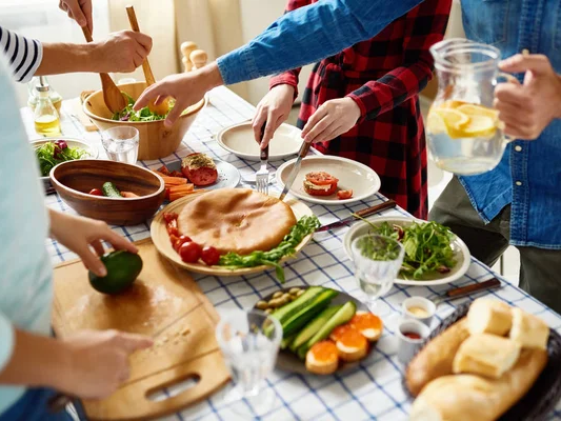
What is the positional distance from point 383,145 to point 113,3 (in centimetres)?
195

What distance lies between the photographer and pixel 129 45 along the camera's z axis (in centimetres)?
182

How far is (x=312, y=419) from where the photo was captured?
1.01 m

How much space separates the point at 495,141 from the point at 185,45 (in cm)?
158

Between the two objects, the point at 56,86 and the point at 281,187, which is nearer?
the point at 281,187

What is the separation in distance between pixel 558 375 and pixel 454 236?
0.53 m

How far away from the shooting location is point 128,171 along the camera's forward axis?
5.36 feet

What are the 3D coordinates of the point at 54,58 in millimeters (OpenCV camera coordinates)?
(-631, -424, 1715)

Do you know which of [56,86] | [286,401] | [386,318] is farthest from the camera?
[56,86]

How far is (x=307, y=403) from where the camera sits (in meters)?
1.04

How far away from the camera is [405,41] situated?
192 centimetres

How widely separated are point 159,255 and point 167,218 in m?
0.12

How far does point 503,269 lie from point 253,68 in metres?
1.65

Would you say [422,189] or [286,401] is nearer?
[286,401]

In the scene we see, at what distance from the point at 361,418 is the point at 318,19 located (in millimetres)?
1106

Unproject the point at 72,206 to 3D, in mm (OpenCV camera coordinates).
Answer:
(-521, -9, 1538)

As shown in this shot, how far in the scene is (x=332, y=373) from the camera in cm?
108

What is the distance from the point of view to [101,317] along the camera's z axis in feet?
3.99

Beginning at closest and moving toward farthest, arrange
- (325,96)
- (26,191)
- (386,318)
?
(26,191) < (386,318) < (325,96)

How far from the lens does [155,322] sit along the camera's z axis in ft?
3.94

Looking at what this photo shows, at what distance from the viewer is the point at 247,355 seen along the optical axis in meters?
0.97

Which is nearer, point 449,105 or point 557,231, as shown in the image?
point 449,105

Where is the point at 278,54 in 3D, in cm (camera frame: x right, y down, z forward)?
(-1, -44, 172)
